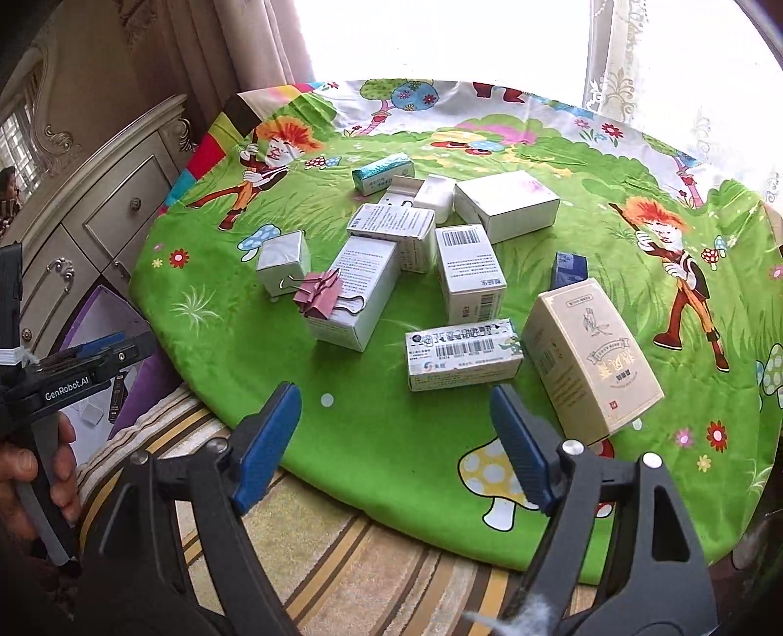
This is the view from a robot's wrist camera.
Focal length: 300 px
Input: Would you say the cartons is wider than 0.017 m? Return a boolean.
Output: true
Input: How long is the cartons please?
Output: 0.073 m
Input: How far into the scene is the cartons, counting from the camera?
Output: 0.179 m
